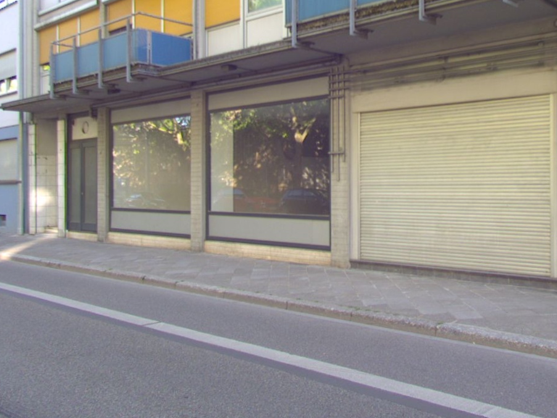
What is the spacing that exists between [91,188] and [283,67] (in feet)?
25.0

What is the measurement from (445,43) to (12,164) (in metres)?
15.9

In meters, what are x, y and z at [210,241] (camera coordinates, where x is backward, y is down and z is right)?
(-13.24, 0.66, -1.42)

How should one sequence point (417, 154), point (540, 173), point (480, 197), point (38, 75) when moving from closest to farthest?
point (540, 173), point (480, 197), point (417, 154), point (38, 75)

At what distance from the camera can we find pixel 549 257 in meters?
8.05

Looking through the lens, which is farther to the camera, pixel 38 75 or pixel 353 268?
pixel 38 75

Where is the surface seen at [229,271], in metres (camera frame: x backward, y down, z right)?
(-10.69, 1.02, -0.81)

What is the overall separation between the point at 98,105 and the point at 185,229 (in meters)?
4.61

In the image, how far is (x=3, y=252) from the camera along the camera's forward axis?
15.8 m

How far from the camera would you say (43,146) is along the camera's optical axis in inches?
751

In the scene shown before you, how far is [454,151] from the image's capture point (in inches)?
356

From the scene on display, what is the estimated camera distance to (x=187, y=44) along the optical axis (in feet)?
43.2

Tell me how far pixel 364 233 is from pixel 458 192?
1.86 metres

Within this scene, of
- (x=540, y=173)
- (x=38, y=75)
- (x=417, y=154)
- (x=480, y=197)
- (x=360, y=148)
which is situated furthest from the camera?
(x=38, y=75)

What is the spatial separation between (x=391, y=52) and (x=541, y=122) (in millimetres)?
2651

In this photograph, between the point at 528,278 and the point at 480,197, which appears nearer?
the point at 528,278

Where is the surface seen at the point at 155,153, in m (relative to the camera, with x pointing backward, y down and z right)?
(-17.05, -1.49, -3.33)

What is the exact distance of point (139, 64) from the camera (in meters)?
12.4

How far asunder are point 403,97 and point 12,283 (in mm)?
7169

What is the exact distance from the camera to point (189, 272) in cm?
1083

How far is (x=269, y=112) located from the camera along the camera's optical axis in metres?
13.1

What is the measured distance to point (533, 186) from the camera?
8202 millimetres

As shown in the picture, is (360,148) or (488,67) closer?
(488,67)
